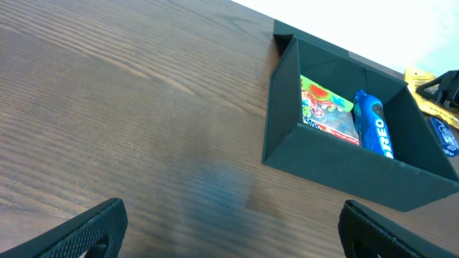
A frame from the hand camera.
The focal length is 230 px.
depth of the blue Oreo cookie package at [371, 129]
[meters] 0.318 m
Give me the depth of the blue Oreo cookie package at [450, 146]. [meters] 0.406 m
